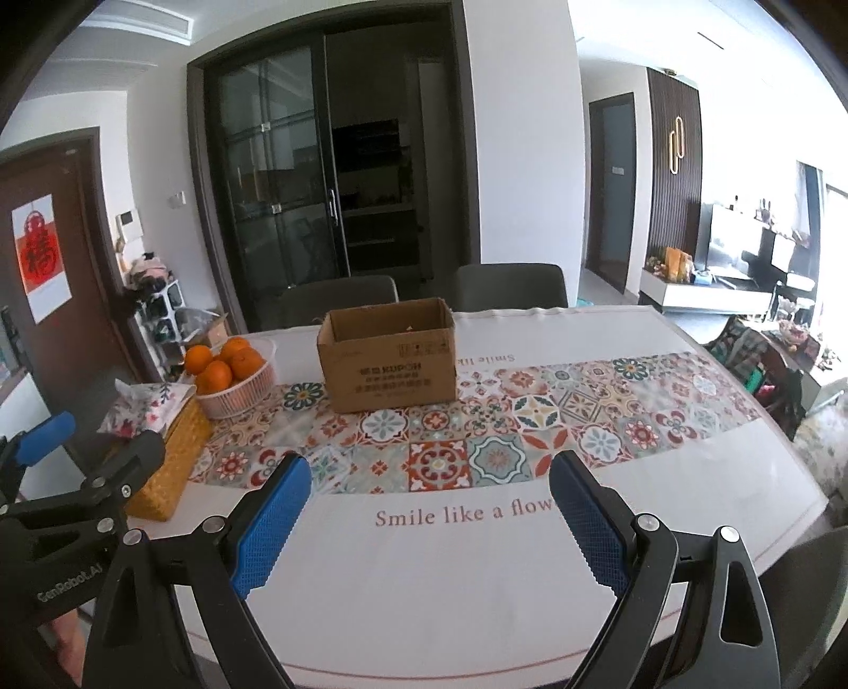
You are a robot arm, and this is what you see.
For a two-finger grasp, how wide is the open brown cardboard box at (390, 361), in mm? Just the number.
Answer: 226
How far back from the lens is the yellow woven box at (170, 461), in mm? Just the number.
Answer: 414
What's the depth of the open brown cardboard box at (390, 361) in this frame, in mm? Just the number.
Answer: 539
